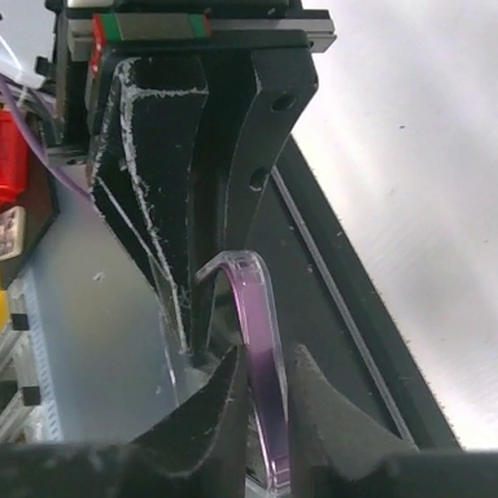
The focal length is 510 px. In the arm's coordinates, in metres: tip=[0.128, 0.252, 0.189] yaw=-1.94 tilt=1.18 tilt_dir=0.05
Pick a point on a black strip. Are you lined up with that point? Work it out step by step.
Black strip: pixel (375, 354)
Spot straight below the gripper: (267, 355)
Offset right in the picture ≈ -0.082 m, after correcting for the viewing angle (in raw pixels, the point is right of the landing spot)
Offset up in the picture ≈ 0.002 m
Picture right, in the arm's axes = (cos(yaw), sin(yaw)) = (cos(-1.94), sin(-1.94)) = (-0.361, -0.933)
Picture up, in the arm's axes = (-sin(yaw), cos(yaw)) = (0.933, -0.361)
Move = offset right · picture right + offset up · picture up = -0.082 · (-0.361, -0.933) + 0.002 · (0.933, -0.361) = (0.031, 0.076) m
Goal = tip + move = (0.128, 0.252) + (0.031, 0.076) = (0.159, 0.328) m
Length of the move = √(0.031² + 0.076²) = 0.082 m
Lined up (within 0.02 m)? 0.082 ≥ 0.02, so no
